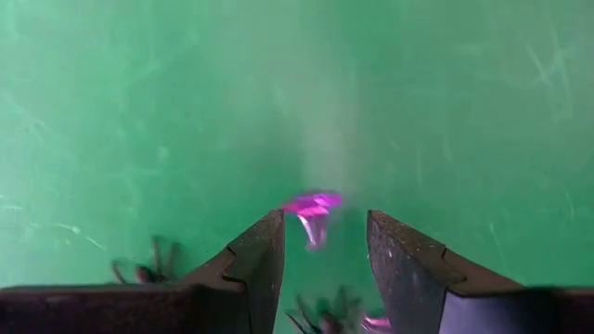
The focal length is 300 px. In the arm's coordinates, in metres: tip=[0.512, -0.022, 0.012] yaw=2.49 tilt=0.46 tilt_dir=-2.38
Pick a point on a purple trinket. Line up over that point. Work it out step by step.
Purple trinket: at (314, 208)
Spot straight below the gripper: (323, 220)
Gap right in the picture ≈ -0.004 m
Gap up in the picture ≈ 0.005 m
Picture right, in the arm's axes = (cos(yaw), sin(yaw)) = (cos(2.49), sin(2.49)) = (-0.795, 0.606)
Picture up, in the arm's axes = (-sin(yaw), cos(yaw)) = (-0.606, -0.795)
Move = gap right · picture right + gap up · picture up = -0.004 · (-0.795, 0.606) + 0.005 · (-0.606, -0.795) = (0.000, -0.006) m
Goal = tip + move = (0.512, -0.022) + (0.000, -0.006) = (0.512, -0.028) m
Distance to move = √(0.000² + (-0.006)²) = 0.006 m
Lined up before the move (within 0.02 m)? 0.006 < 0.02, so yes
